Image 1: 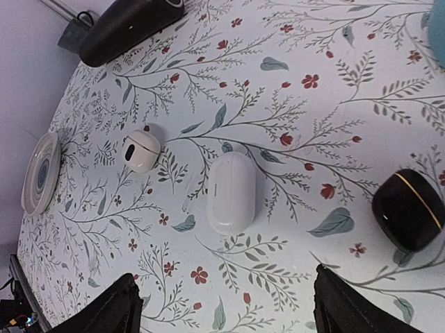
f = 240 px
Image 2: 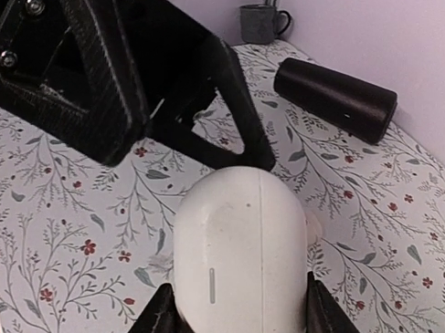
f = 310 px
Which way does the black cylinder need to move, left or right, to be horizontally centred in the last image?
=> Left.
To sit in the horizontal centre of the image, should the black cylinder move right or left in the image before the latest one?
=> Right.
